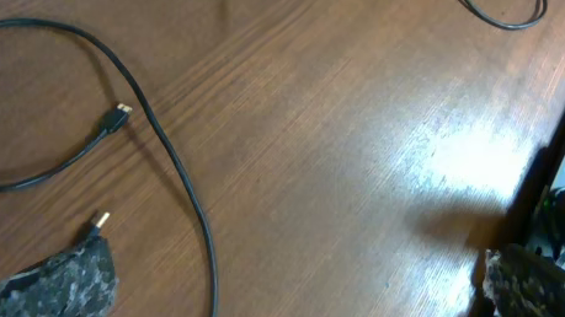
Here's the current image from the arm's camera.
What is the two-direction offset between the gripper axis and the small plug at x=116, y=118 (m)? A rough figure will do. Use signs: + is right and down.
[-0.17, 0.07]
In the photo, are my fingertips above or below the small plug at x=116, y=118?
below
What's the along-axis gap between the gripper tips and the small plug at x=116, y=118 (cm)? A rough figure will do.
23
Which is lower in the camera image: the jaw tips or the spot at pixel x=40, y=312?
the spot at pixel x=40, y=312
